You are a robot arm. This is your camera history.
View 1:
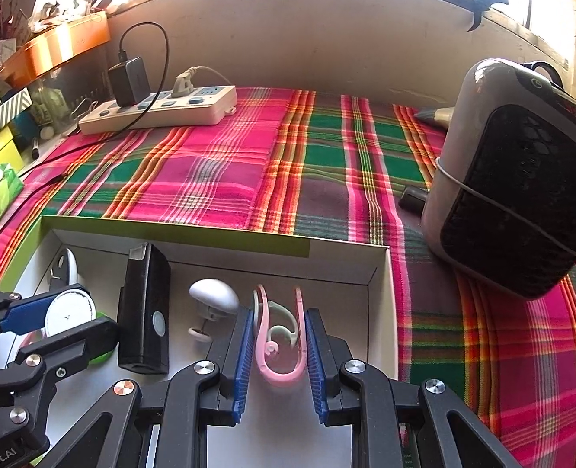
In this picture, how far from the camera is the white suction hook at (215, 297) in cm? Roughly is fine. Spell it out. Eleven centimetres.
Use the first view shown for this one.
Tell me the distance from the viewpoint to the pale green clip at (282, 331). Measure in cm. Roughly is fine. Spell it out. Eleven centimetres.
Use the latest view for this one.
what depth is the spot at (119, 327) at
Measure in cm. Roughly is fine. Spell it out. Ten centimetres.
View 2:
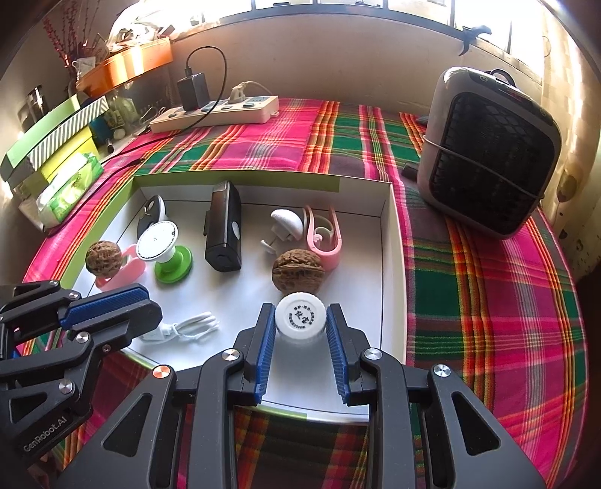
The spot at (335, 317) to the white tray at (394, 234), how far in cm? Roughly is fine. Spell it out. Six centimetres.
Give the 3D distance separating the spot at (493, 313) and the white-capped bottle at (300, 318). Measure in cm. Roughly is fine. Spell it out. Fourteen centimetres.
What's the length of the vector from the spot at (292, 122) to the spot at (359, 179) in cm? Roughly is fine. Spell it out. Twenty-two centimetres.
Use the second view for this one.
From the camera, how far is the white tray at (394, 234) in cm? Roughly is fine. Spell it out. Thirteen centimetres.
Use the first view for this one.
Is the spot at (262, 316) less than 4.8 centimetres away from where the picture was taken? No.
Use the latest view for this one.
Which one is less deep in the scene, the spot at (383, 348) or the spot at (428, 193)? The spot at (383, 348).
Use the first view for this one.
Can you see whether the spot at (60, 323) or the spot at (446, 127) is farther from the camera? The spot at (446, 127).
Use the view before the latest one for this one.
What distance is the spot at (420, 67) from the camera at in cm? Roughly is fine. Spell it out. Thirty-three centimetres.
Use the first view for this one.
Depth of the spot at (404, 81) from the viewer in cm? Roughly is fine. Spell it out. Thirty-six centimetres.
